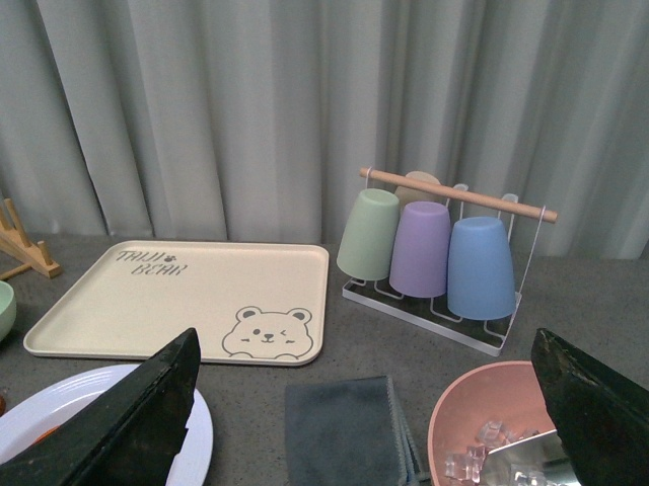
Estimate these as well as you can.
Could you estimate how far point (x=23, y=441) is from the camera? 375 millimeters
Point (x=516, y=444) and point (x=91, y=25): which of them is farther from the lens? point (x=91, y=25)
which is nearer, point (x=381, y=444) or point (x=436, y=343) point (x=381, y=444)
What's the distance between point (x=23, y=441) and point (x=381, y=444)? 337 millimeters
Depth to point (x=91, y=74), please. 597 millimeters
Find the depth of point (x=570, y=314). 565 millimeters
